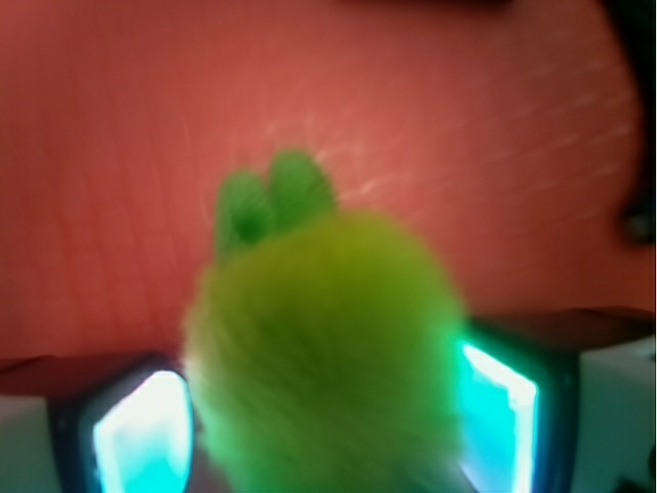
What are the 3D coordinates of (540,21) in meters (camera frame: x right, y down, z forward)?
(0.055, -0.056, 0.075)

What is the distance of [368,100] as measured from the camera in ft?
0.243

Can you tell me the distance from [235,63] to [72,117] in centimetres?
4.0

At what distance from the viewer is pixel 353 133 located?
0.074m

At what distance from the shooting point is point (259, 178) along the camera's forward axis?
0.233 ft

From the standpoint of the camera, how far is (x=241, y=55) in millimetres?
74

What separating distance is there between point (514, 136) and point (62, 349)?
11.3cm

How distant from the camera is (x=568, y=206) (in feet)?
0.241

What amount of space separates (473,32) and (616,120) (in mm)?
41

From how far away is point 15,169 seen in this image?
7.4 cm

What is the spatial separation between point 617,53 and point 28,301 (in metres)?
0.155

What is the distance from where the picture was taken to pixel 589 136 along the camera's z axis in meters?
0.074

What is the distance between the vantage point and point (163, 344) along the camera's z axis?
69 mm

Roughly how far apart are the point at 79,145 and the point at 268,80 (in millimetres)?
45

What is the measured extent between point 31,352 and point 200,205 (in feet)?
0.172

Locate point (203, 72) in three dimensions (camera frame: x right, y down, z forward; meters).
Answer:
(-0.024, -0.040, 0.074)

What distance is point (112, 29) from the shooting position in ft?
0.245

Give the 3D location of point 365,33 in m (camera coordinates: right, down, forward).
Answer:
(0.012, -0.049, 0.074)
